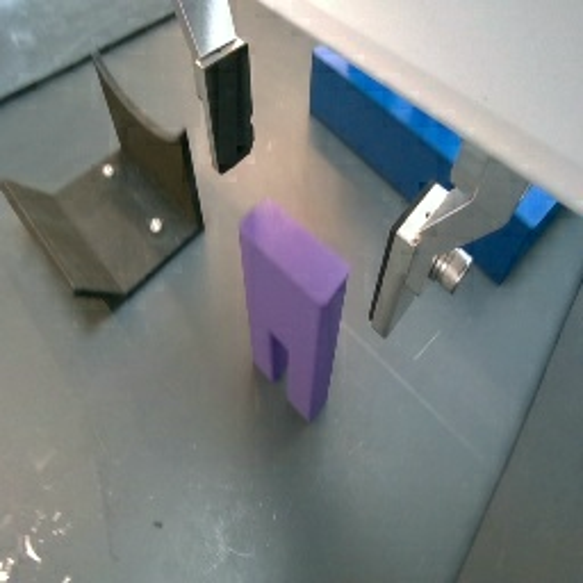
Estimate the camera's range to pixel (x=140, y=486). Tell me briefly.
Its depth is about 8.3 in.
Distance of pixel (x=342, y=185) from the lens? Tell me briefly.
13.0 in or so.
I'm wondering how far pixel (x=427, y=511) is from pixel (x=140, y=486). Tell me briefly.
I'd say 6.7 in.
Estimate depth: pixel (x=249, y=543). Tell me briefly.
The depth is 7.8 in.
Okay, pixel (x=23, y=194) versus pixel (x=427, y=511): which one's closer to the camera? Tell me briefly.
Pixel (x=427, y=511) sits closer.
How far does the camera sit from pixel (x=436, y=411)? Tell me briefly.
Close to 9.2 in.
How far back from the lens is pixel (x=260, y=515)? Tell me briefly.
I'd estimate 8.1 in.
Estimate the true distance between pixel (x=23, y=194) and pixel (x=436, y=411). Tell me briefly.
roughly 13.0 in
